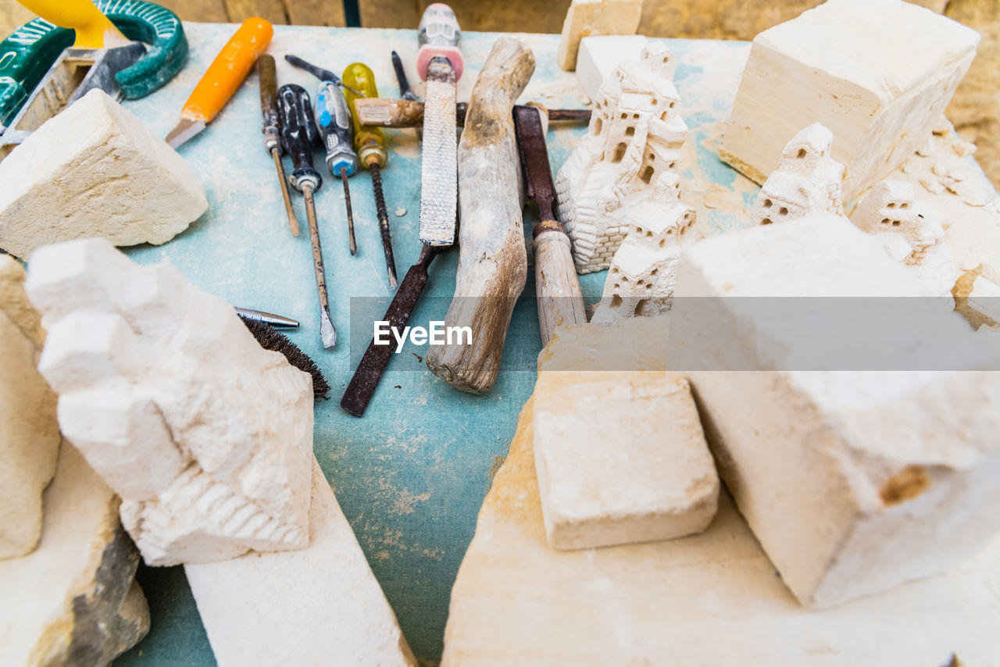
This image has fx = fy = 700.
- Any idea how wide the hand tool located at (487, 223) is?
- 0.045 metres
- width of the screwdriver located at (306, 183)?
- 0.027 metres
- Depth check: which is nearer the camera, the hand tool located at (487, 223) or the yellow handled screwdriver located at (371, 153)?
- the hand tool
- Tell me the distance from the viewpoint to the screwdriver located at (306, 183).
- 0.593 metres
